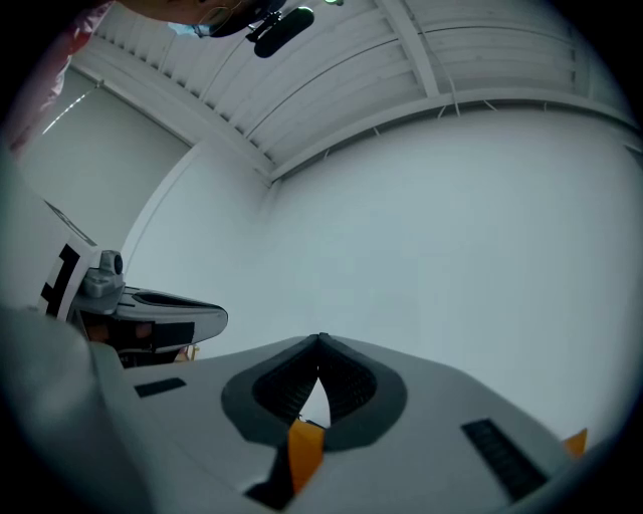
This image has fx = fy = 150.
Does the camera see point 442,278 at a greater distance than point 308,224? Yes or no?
No.

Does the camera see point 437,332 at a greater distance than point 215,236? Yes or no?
No.

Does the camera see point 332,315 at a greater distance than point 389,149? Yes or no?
No.

